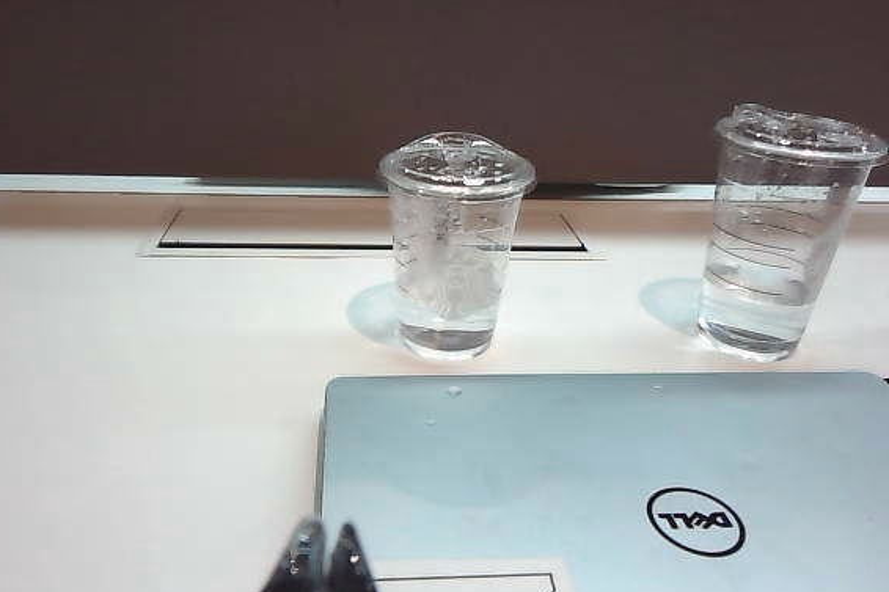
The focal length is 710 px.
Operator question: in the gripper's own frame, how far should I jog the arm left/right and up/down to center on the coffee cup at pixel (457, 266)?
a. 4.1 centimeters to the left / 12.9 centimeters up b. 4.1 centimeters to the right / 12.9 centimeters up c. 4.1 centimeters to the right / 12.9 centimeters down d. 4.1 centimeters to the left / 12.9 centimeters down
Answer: c.
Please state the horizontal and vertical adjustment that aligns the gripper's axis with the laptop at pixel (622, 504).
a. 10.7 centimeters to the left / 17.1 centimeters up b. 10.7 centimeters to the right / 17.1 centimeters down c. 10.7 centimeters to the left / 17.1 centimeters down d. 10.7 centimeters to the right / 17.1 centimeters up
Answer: b.
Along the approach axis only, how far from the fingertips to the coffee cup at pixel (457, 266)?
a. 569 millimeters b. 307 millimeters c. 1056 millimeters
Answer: b.
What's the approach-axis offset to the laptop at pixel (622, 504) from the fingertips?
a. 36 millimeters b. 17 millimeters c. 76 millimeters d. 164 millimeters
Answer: d.
